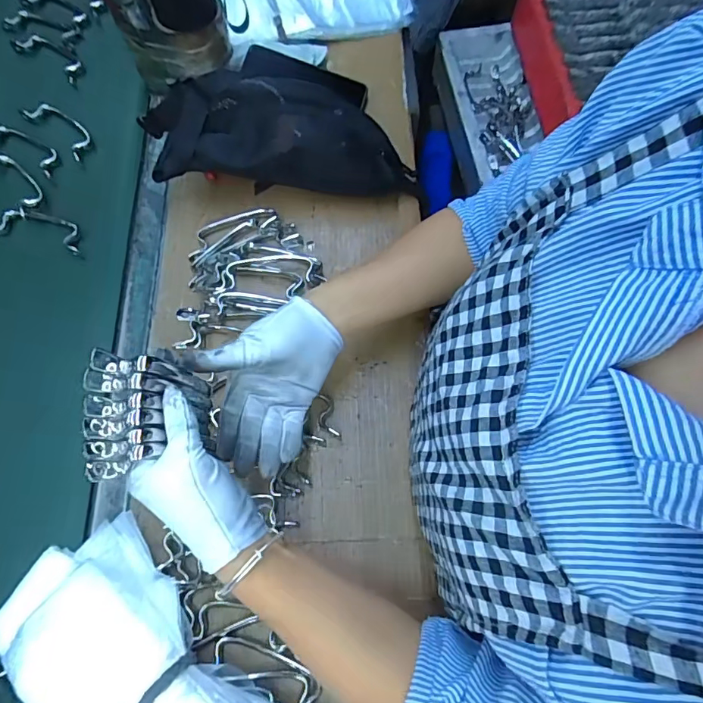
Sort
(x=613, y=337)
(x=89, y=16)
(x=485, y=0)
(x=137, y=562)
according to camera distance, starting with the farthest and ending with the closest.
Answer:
(x=485, y=0) → (x=89, y=16) → (x=137, y=562) → (x=613, y=337)

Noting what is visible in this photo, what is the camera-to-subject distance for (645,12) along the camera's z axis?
33.00 inches

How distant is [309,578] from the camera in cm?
34.9

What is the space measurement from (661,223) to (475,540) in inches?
7.25

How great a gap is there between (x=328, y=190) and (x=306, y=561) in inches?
16.44

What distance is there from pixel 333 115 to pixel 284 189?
4.11 inches

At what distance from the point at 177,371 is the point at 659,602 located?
1.071 ft

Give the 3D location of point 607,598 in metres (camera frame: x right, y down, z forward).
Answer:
(0.111, 0.107, 0.208)

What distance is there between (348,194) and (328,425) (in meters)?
0.284

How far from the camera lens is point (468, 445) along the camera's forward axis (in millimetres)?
278

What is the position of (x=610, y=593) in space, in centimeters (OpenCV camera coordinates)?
(11.3, 10.6, 20.9)

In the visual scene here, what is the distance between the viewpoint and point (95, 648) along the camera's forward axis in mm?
379

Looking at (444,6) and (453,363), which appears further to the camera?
(444,6)

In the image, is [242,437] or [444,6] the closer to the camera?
[242,437]

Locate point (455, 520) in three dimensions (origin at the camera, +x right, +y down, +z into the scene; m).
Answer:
(0.062, 0.101, 0.284)

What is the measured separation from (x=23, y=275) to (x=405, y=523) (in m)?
0.724

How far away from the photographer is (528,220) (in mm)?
304

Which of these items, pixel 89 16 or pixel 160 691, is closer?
pixel 160 691

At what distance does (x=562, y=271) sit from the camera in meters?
0.262

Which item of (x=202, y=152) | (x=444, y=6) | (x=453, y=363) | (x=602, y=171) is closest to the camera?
(x=602, y=171)

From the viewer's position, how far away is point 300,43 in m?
0.658

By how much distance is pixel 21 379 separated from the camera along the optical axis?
826mm

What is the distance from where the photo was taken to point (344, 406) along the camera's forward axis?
1.655 feet
